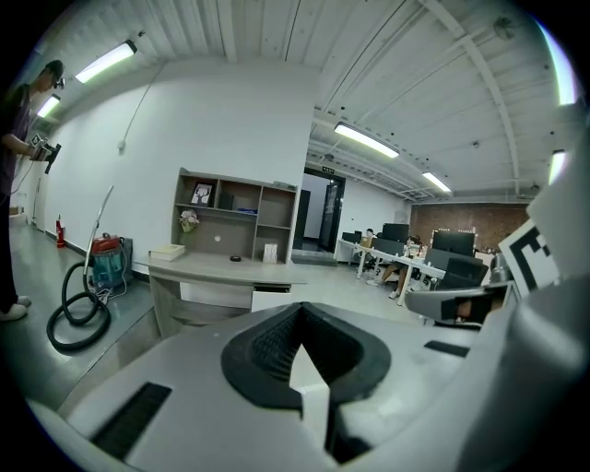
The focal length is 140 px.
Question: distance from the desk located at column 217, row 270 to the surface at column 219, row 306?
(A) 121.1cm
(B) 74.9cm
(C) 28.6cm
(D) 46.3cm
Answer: (D)

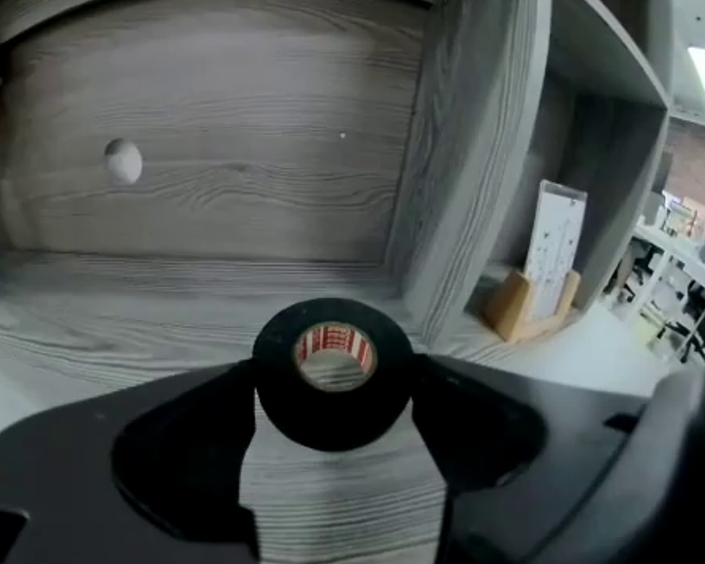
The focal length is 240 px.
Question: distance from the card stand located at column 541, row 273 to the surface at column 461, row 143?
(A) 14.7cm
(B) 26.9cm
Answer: (A)

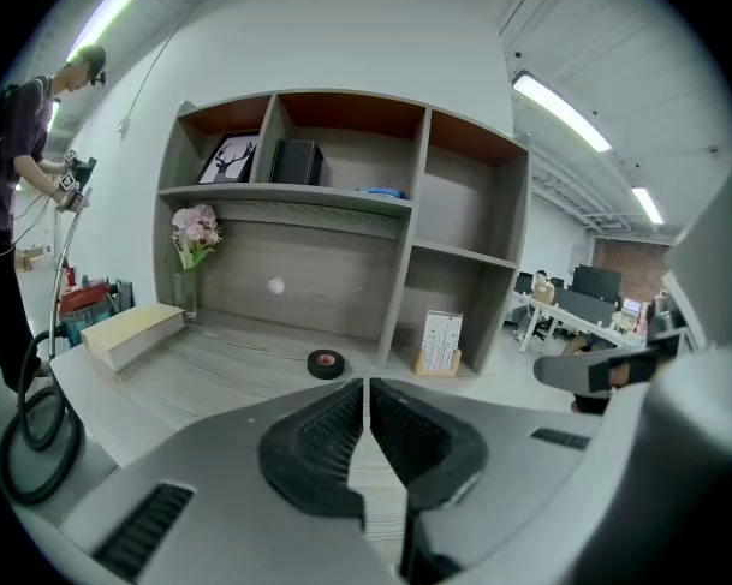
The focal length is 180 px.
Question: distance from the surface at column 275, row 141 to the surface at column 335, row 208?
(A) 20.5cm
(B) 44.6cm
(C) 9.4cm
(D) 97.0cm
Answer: (A)

